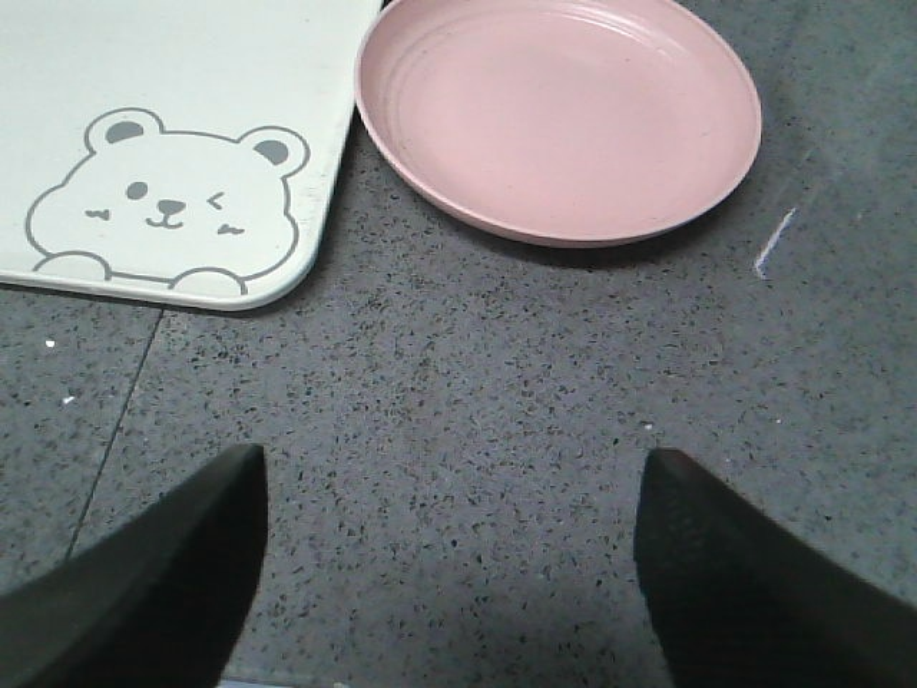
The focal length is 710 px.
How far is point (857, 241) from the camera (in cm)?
34.5
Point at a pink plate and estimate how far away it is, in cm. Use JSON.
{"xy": [559, 122], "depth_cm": 36.7}
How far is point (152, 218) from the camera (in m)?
0.315
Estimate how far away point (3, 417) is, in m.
0.266
